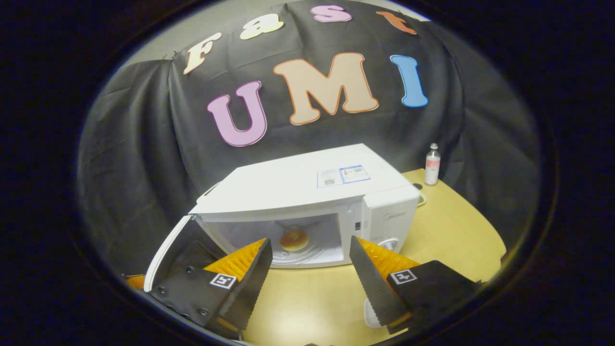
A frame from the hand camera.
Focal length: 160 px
camera to the white microwave at (307, 185) distance pls
Round it. Reply in plain English.
Answer:
Measured from the camera, the white microwave at (307, 185) is 25 centimeters away.
What's the front-to-back distance from the small bottle at (432, 165) to the spot at pixel (202, 114), relative to the camera? Round it. Reply in plain English.
Answer:
The front-to-back separation from the small bottle at (432, 165) back to the spot at pixel (202, 114) is 10 centimeters.
What's farther from the viewpoint: the spot at pixel (339, 78) or the spot at pixel (264, 138)? Reply in plain English.
Answer:
For the spot at pixel (339, 78) versus the spot at pixel (264, 138), the deeper object is the spot at pixel (264, 138).
What's the depth of the spot at pixel (293, 274) in this frame? Round it. Reply in plain English.
Answer:
In this image, the depth of the spot at pixel (293, 274) is roughly 33 centimeters.
Going by depth from the camera, is the spot at pixel (397, 228) the nearer one relative to the spot at pixel (190, 143)? Reply YES or NO.
Answer:
YES
Q: distance between the small bottle at (432, 165) and the spot at pixel (190, 143)? Round it. Reply in plain English.
Answer:
Going straight from the small bottle at (432, 165) to the spot at pixel (190, 143) covers 113 centimeters.
The spot at pixel (326, 83) is less than 30 centimeters from camera, true? Reply YES or NO.
Answer:
NO
